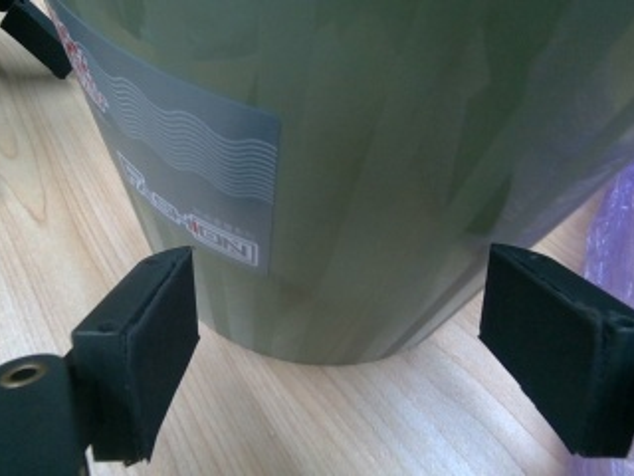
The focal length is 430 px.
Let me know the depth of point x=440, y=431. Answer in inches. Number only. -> 6.4
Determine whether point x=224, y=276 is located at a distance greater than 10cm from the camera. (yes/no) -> yes
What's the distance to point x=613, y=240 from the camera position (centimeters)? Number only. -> 24.3
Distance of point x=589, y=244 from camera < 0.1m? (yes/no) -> no
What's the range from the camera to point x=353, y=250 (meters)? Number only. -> 0.109
